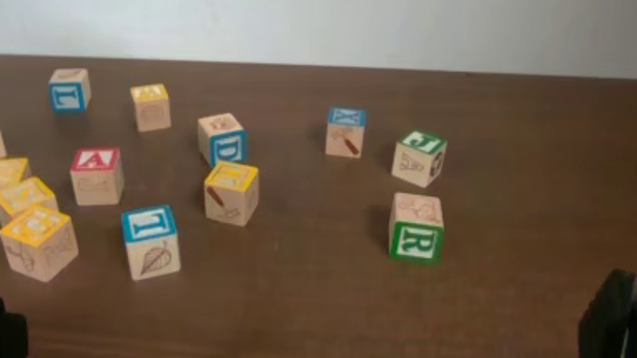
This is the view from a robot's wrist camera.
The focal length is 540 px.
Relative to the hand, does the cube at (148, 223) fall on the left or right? left
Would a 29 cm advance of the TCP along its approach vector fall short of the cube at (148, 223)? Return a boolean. false
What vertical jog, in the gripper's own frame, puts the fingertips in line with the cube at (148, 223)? down by 11.8 cm
